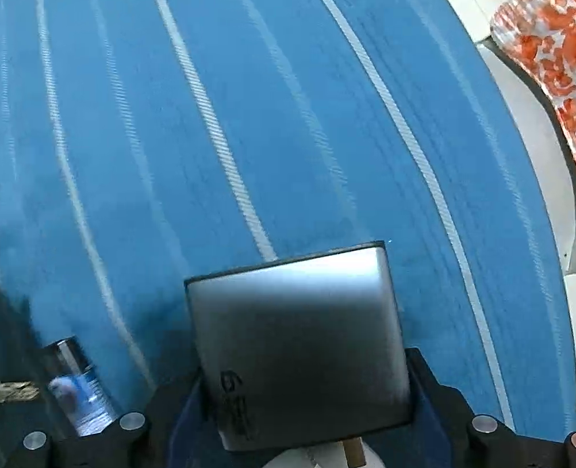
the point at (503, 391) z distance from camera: 122 millimetres.
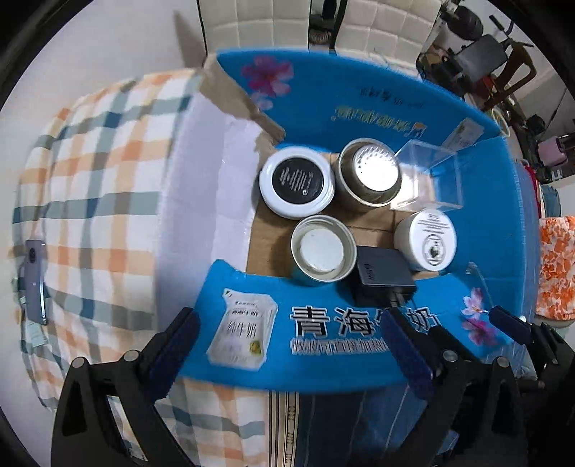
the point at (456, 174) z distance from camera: 211 millimetres.
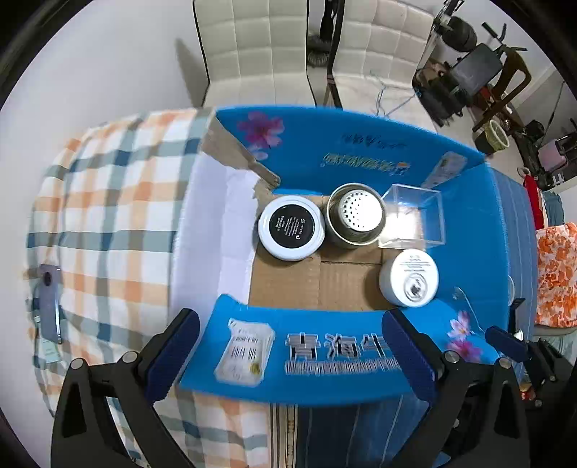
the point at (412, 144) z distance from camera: 194 millimetres.
